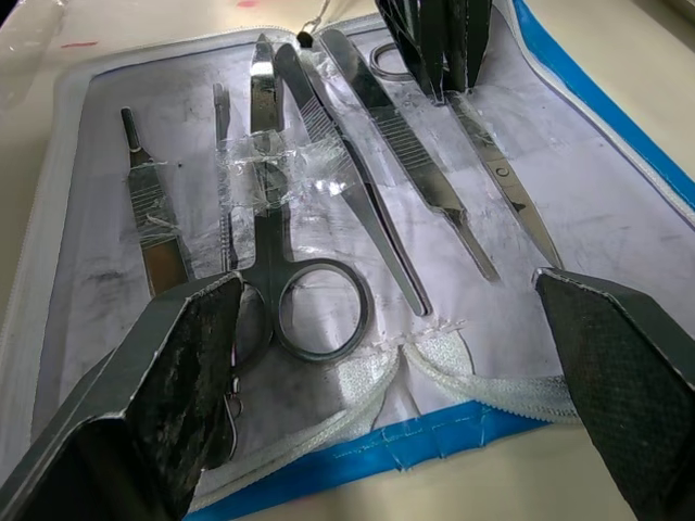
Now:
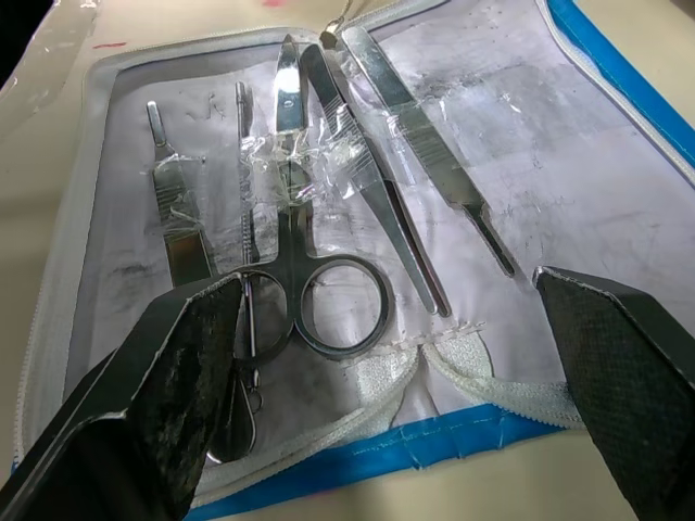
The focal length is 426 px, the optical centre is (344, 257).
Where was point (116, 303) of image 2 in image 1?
[90, 310]
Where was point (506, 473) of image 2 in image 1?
[488, 471]
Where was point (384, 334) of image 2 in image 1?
[365, 336]
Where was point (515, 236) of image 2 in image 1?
[493, 236]
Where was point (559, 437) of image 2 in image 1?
[543, 432]
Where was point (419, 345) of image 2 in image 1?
[400, 346]
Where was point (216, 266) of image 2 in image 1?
[194, 271]
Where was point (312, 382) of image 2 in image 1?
[293, 386]
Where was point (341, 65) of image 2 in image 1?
[317, 66]
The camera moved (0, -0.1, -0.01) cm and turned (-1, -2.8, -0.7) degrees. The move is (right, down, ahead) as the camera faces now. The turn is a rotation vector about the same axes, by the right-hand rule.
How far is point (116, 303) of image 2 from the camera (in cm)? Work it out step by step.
Same point in image 1: (90, 310)
Lens distortion: small
Corrected for the turn = (90, 310) rotated by (1, 2.8, 0.7) degrees = (117, 298)
Disparity in y = 298 - 303 = -5 px, too small to triangulate
Estimated depth ≈ 10.8 cm
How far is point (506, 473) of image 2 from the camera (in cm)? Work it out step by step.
Same point in image 1: (488, 471)
Lens distortion: small
Corrected for the turn = (488, 471) rotated by (1, 2.8, 0.7) degrees = (508, 467)
Disparity in y = 467 - 473 = -6 px, too small to triangulate
Estimated depth ≈ 7.7 cm
